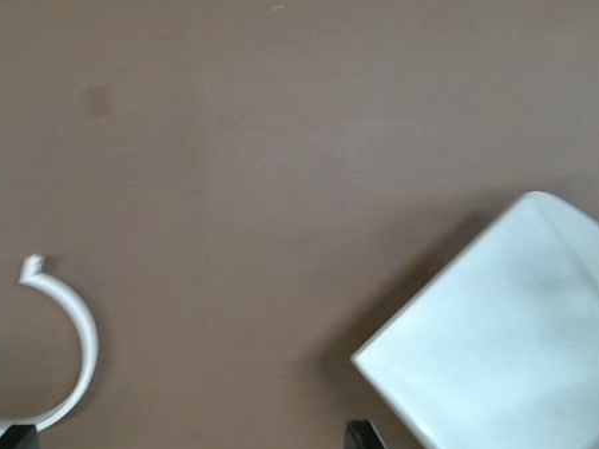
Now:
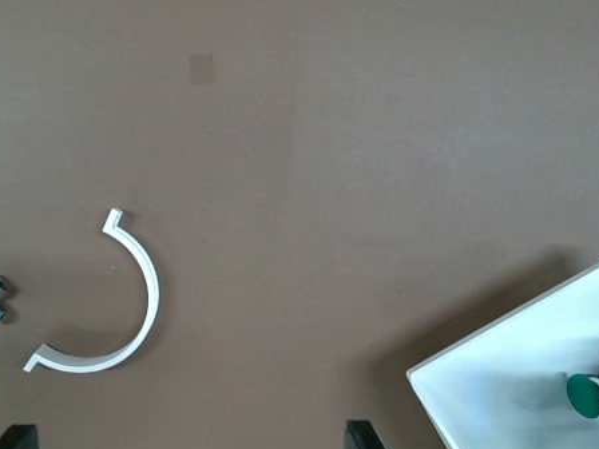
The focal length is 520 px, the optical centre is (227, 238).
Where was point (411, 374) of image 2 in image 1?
[355, 359]
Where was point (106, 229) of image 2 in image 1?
[24, 279]
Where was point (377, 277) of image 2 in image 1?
[307, 272]
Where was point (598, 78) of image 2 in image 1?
[459, 57]
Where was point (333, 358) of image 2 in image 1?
[281, 361]
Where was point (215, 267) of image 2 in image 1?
[148, 295]
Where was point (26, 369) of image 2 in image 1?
out of view
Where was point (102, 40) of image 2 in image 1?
out of view
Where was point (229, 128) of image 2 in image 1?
[135, 154]
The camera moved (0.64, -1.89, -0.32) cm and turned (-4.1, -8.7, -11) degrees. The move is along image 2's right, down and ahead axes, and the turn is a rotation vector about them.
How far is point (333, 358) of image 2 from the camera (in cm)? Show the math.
Match in image 1: (281, 361)
Lens distortion: small
Without the rotation = (281, 361) rotated by (4.1, 8.7, 11) degrees = (339, 341)
Parallax in y = 341 − 358 = -17 px
Pixels from centre = 341 − 238 = 103 px
Depth = (focal length × move down − pixels from centre × move ahead) / parallax = (520 × (-1.89) − 103 × (-0.32)) / (-17) = (-982.8 − (-32.96)) / (-17) = -949.84 / (-17) = 55.9 cm
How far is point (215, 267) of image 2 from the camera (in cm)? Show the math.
Match in image 1: (148, 295)
Lens distortion: small
Without the rotation = (148, 295) rotated by (4.1, 8.7, 11) degrees = (222, 249)
Parallax in y = 249 − 267 = -18 px
Pixels from centre = 249 − 238 = 11 px
Depth = (focal length × move down − pixels from centre × move ahead) / parallax = (520 × (-1.89) − 11 × (-0.32)) / (-18) = (-982.8 − (-3.52)) / (-18) = -979.28 / (-18) = 54.4 cm
